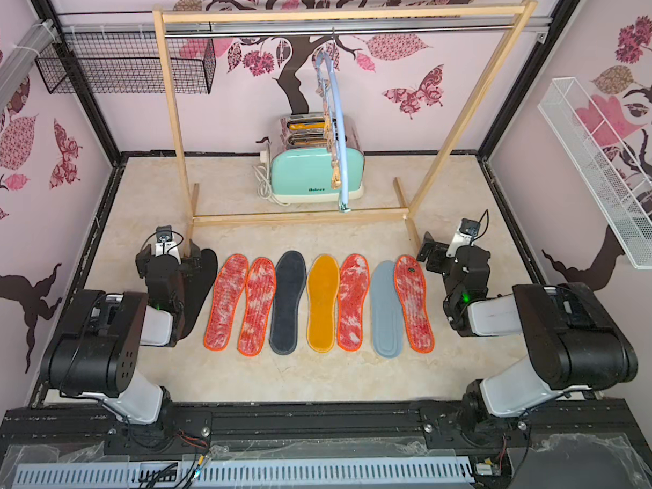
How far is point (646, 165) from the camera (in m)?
0.728
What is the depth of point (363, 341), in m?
0.864
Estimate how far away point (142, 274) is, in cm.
87.1
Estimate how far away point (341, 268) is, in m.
0.979
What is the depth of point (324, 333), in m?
0.881
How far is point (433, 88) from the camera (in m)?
1.112
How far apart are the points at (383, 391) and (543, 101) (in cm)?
77.1
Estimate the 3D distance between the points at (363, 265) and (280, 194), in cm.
29.1
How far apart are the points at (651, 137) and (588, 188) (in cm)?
13.6
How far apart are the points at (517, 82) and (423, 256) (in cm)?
57.6
